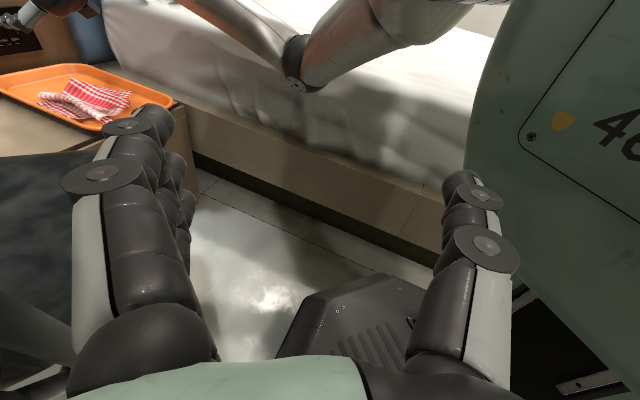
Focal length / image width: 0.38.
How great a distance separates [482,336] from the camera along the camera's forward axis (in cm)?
6.2

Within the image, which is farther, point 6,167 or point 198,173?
point 198,173

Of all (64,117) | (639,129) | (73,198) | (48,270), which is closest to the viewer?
(73,198)

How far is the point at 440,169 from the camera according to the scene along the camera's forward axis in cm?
62.0

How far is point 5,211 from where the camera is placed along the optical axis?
34.3cm

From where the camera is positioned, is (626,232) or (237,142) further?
(237,142)

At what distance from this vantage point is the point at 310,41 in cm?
38.8

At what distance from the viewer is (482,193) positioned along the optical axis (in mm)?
115

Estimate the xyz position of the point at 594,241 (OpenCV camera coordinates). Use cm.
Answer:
(13.1, 2.0, 12.3)

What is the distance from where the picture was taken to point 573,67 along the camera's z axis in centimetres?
11.4

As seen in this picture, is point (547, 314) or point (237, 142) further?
point (237, 142)

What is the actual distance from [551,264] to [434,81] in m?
0.607

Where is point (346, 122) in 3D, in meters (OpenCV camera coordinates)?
(0.066, -0.192, 0.639)

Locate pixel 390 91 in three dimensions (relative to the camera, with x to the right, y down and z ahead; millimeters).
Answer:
(154, -238, 566)

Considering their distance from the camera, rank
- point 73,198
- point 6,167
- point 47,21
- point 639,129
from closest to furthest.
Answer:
point 73,198, point 639,129, point 6,167, point 47,21

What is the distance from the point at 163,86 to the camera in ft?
2.559

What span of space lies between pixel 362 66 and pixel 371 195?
312 millimetres

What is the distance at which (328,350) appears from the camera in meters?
0.472

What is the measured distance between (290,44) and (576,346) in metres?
0.581

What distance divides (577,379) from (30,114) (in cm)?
104.8

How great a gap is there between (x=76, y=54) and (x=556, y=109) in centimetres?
110.0

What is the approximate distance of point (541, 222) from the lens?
14.3 cm

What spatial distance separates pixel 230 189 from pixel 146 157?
1.050 meters
